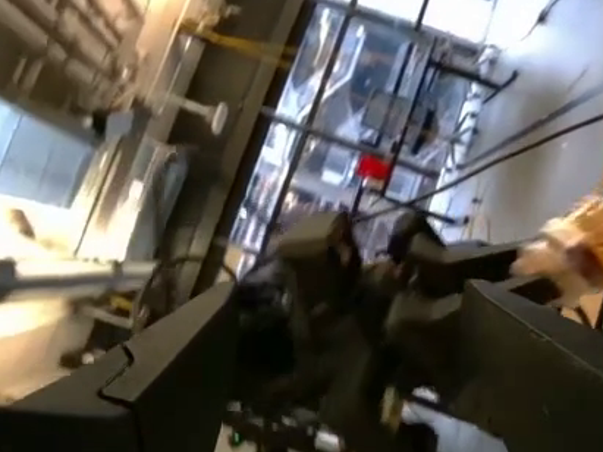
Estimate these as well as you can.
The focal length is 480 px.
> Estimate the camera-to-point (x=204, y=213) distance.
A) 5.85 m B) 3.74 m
B
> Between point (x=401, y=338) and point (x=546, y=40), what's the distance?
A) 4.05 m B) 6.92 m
A
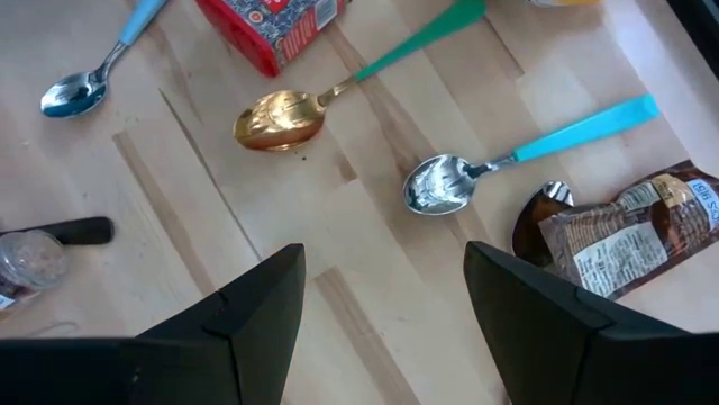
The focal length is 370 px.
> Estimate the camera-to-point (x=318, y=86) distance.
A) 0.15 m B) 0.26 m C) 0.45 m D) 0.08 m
B
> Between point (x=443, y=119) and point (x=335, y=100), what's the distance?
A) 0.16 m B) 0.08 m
B
